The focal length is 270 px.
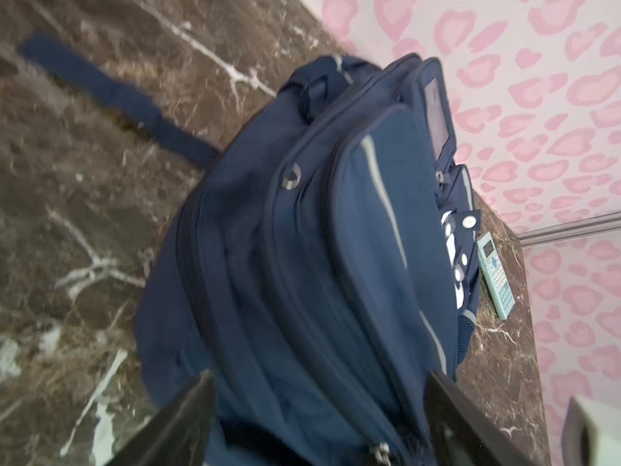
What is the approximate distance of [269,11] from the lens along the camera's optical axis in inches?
13.81

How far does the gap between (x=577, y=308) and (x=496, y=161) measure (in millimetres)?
426

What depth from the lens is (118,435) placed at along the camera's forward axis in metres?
0.178

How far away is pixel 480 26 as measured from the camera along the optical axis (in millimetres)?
410

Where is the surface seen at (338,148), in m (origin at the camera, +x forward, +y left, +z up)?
(0.158, -0.016, 0.046)

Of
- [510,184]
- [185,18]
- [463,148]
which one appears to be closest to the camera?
[185,18]

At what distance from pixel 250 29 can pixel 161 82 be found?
142mm

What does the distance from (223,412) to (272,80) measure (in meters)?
0.317

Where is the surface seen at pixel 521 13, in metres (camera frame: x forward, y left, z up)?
(0.385, -0.312, 0.302)

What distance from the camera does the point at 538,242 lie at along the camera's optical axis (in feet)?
2.570

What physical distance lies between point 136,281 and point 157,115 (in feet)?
0.432

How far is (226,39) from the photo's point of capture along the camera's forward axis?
29.8 centimetres

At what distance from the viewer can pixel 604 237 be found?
2.240 ft

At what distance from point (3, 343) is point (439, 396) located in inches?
8.88

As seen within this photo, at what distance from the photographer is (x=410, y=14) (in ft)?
1.362

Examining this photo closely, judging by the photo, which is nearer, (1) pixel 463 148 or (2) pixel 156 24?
(2) pixel 156 24

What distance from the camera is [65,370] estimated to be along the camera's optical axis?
0.560 ft

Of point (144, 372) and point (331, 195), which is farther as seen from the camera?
point (144, 372)

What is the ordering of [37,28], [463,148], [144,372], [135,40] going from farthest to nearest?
1. [463,148]
2. [135,40]
3. [37,28]
4. [144,372]

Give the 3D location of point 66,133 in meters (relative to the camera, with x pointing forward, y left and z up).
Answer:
(0.196, 0.172, 0.065)

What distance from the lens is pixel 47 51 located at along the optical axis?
0.200 m

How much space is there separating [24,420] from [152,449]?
0.165 meters

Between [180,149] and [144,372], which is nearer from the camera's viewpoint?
[144,372]
